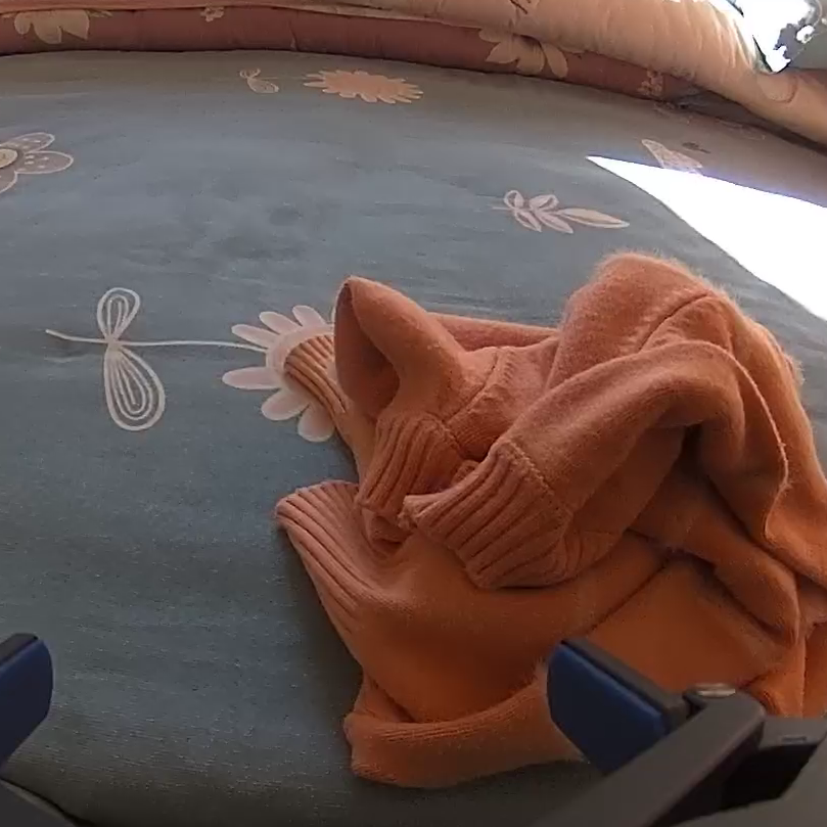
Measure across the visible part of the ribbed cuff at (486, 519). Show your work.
Physical span ≈ 4.3 cm
Endpoints: (463, 479), (524, 585)
Span in pixels = √((524 − 463)² + (585 − 479)²) = 122 px
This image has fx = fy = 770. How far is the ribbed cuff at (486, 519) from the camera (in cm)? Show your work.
Depth = focal length × physical span ÷ span in pixels = 770 × 4.3 ÷ 122 = 27.1 cm
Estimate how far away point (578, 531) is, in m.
0.25
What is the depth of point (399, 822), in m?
0.26
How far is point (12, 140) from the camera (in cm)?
72.2
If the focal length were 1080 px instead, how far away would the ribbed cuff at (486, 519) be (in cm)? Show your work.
Depth = focal length × physical span ÷ span in pixels = 1080 × 4.3 ÷ 122 = 38.1 cm
